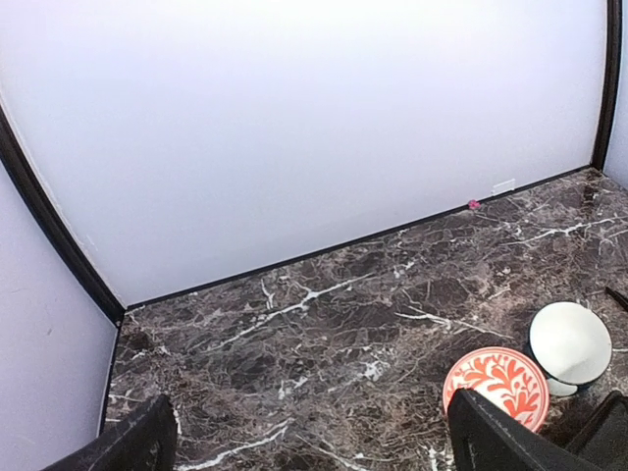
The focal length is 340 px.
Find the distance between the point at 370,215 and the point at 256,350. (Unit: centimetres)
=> 30.8 cm
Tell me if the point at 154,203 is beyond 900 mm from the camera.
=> nope
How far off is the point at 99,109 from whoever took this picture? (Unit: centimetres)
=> 40.1 cm
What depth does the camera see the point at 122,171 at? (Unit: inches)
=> 18.2 in
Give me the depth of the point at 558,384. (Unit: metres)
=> 0.253 m
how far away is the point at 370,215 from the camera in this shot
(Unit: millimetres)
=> 598 mm
